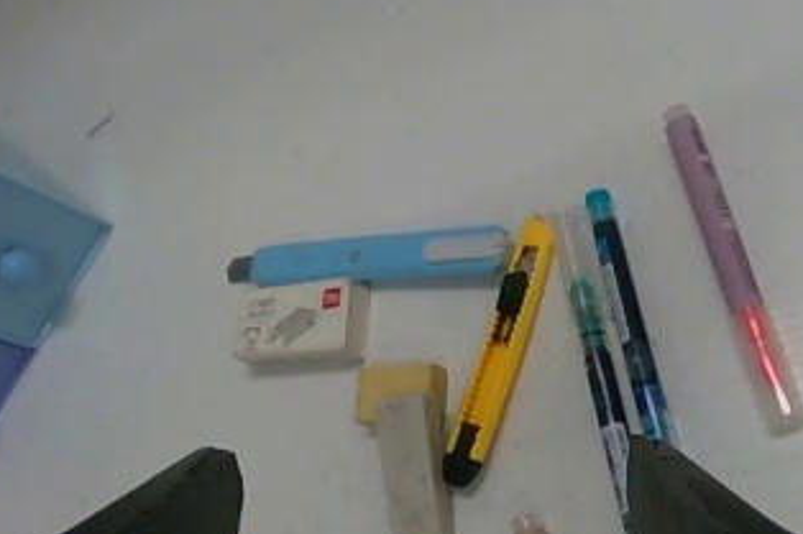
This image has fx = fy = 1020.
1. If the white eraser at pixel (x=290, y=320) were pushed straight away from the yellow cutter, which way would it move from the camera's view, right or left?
Left.
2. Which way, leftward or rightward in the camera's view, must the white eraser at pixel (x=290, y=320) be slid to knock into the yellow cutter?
Rightward.
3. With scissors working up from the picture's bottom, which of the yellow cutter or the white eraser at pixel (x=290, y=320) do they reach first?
The yellow cutter.
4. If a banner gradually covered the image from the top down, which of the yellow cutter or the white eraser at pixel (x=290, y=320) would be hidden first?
The white eraser.
